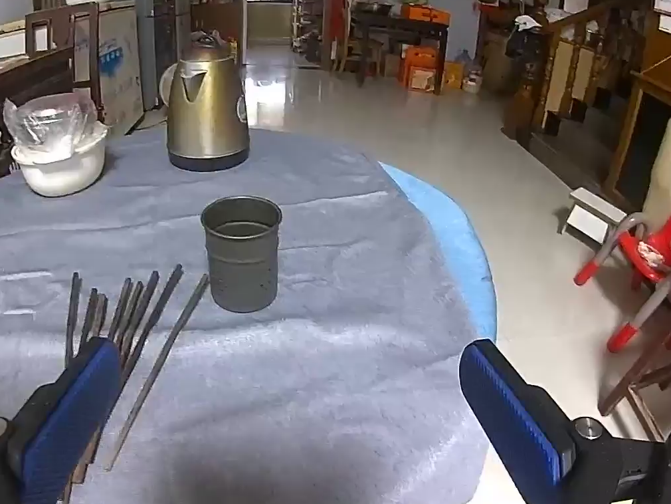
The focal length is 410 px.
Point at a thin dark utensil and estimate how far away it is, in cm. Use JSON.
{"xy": [200, 286], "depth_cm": 45.7}
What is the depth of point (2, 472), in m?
0.05
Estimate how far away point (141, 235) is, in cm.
54.0
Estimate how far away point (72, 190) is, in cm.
63.2
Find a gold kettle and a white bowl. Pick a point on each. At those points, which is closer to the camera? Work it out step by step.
Gold kettle: pixel (208, 137), depth ≈ 69.3 cm
White bowl: pixel (68, 175), depth ≈ 61.0 cm
Depths: 61.0 < 69.3
Closer: white bowl
